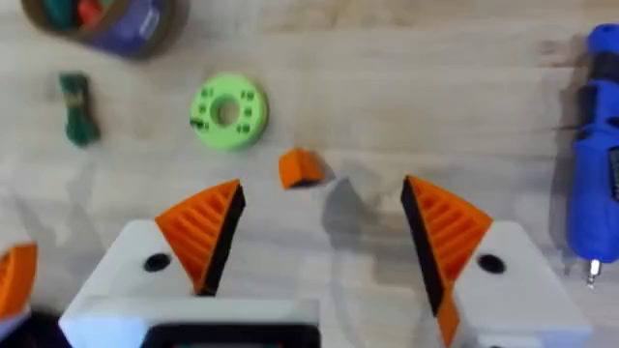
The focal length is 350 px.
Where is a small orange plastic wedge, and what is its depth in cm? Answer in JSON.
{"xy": [17, 262], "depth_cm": 26.5}
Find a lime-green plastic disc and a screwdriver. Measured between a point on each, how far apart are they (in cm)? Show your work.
Lime-green plastic disc: pixel (228, 88), depth ≈ 39.9 cm
Screwdriver: pixel (594, 198), depth ≈ 29.1 cm
Offset across the image ≈ 34.7 cm
Depth offset = 39.9 − 29.1 = 10.8 cm
Distance = √(offset across the image² + depth offset²) = √(34.7² + 10.8²) = 36.3 cm
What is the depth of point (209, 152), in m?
0.423
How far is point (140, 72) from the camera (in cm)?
45.3
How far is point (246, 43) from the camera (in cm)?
41.9
